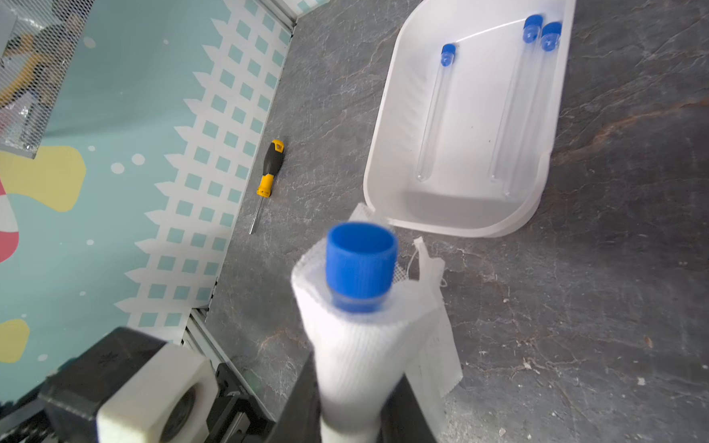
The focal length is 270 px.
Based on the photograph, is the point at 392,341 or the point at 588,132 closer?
the point at 392,341

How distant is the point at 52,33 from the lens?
336 millimetres

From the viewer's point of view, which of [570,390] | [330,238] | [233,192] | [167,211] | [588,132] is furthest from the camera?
[233,192]

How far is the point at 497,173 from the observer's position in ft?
0.89

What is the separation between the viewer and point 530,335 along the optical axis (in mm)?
229

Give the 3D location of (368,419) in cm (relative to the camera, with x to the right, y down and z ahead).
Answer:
(0.4, 4.9, 7.3)

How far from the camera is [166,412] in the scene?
9.2cm

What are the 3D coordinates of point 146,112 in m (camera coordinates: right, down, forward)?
(-0.418, -0.205, 0.526)

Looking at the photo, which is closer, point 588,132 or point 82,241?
point 588,132

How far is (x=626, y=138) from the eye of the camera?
0.22 meters

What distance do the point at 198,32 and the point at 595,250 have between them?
0.76 meters

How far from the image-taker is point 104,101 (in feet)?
1.57

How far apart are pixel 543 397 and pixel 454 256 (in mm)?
124

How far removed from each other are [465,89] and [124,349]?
359mm

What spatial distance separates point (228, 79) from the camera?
2.073 feet

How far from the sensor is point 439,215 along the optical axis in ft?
0.97

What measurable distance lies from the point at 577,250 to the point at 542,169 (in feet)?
0.26
